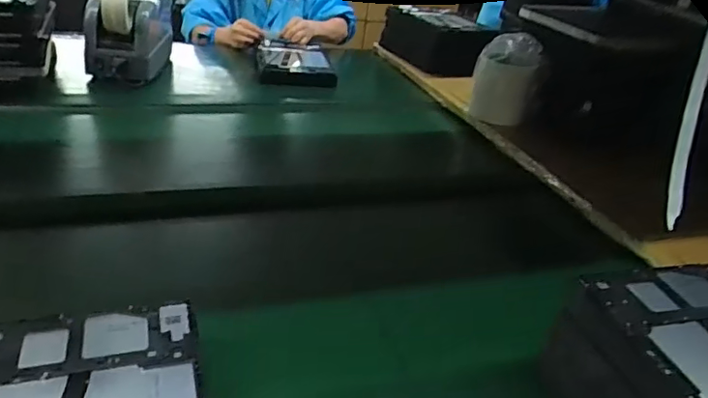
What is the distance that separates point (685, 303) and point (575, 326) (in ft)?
0.251

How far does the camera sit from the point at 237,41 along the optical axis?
1.183 m

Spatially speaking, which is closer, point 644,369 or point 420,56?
point 644,369

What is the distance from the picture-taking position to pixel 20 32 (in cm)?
83.2

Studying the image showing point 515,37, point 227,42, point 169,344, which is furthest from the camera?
point 227,42

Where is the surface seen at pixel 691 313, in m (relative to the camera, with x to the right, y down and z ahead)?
(0.233, 0.079, 0.385)

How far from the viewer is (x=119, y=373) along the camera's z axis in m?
0.365

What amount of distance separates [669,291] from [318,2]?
1.104m

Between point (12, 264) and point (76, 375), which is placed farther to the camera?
point (12, 264)

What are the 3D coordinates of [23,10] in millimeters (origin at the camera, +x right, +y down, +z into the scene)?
(-489, -280, 822)

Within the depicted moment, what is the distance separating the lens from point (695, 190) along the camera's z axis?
62.5 centimetres

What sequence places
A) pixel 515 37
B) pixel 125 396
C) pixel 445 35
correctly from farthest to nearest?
1. pixel 445 35
2. pixel 515 37
3. pixel 125 396

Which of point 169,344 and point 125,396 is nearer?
point 125,396

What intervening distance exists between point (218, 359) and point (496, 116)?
1.948ft

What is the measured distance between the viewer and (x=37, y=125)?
90.8cm

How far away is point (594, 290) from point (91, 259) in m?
0.690

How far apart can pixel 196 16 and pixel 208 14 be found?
28 millimetres

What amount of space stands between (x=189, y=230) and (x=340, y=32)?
0.695 meters

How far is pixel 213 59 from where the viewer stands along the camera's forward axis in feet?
4.310

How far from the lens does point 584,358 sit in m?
0.413

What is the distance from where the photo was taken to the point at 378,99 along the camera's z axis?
1.327 metres

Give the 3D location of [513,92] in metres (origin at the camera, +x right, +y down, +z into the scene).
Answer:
(0.244, -0.164, 0.851)

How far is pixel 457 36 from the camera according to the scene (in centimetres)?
105.3
